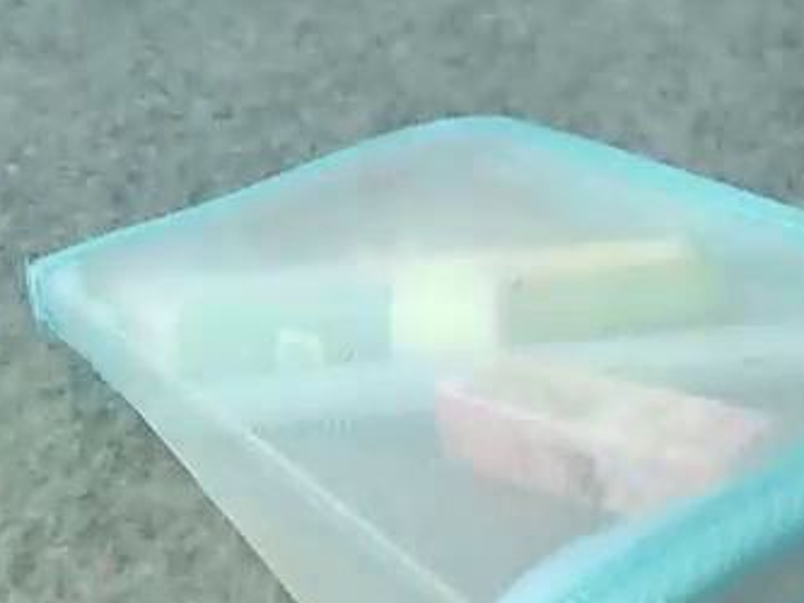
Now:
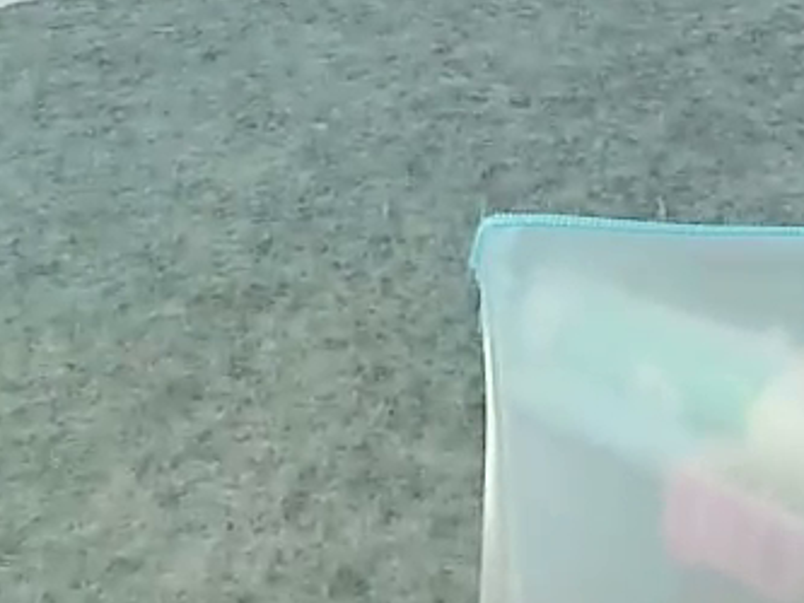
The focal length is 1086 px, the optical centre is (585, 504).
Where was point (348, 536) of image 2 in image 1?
[81, 590]
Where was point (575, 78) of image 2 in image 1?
[281, 85]
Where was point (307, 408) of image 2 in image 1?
[26, 466]
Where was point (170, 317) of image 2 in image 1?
out of view
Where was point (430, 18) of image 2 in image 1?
[127, 43]
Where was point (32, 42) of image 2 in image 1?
out of view
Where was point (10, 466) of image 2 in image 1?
out of view
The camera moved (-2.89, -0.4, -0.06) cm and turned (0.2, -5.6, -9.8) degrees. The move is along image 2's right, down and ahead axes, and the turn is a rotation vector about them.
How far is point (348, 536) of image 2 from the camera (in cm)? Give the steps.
Match in image 1: (81, 590)
Lens distortion: small
Without the rotation = (81, 590) rotated by (-0.2, 5.6, 9.8) degrees = (197, 516)
Parallax in x = 197 - 348 = -151 px
Pixels from centre = 197 - 585 = -388 px
Depth = (focal length * move right - pixels from centre * move ahead) / parallax = (1086 * (-2.89) - (-388) * (-0.06)) / (-151) = (-3138.54 - 23.28) / (-151) = -3161.82 / (-151) = 20.9 cm
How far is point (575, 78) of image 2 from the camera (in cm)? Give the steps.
Match in image 1: (281, 85)
Lens distortion: small
Without the rotation = (281, 85) rotated by (-0.2, 5.6, 9.8) degrees = (466, 61)
Parallax in x = 466 - 575 = -109 px
Pixels from centre = 466 - 585 = -119 px
Depth = (focal length * move right - pixels from centre * move ahead) / parallax = (1086 * (-2.89) - (-119) * (-0.06)) / (-109) = (-3138.54 - 7.14) / (-109) = -3145.68 / (-109) = 28.9 cm
